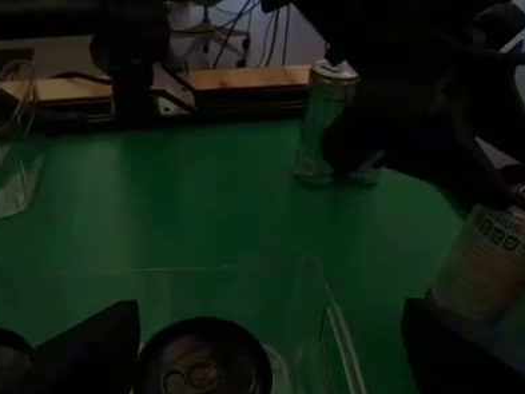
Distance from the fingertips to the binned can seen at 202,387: 7.1 centimetres.
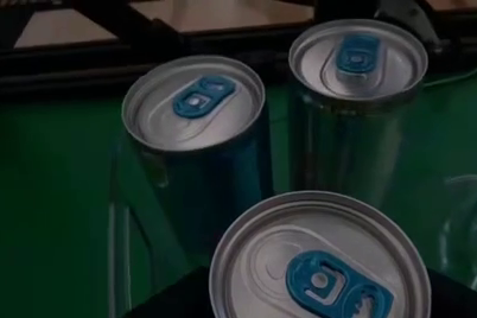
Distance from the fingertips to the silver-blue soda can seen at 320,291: 2.5 centimetres.
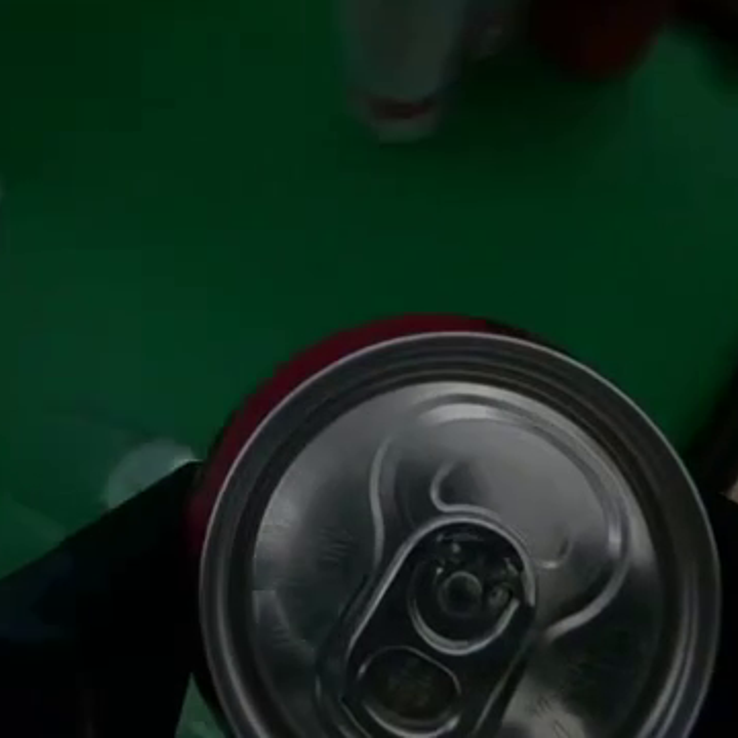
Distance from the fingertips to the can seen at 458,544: 4.5 centimetres.
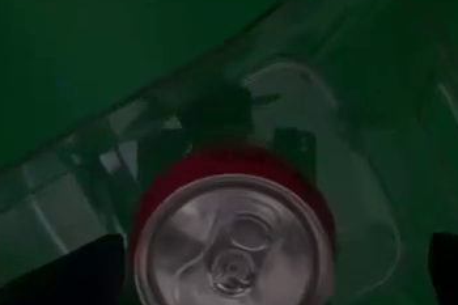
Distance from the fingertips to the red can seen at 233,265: 2.7 centimetres.
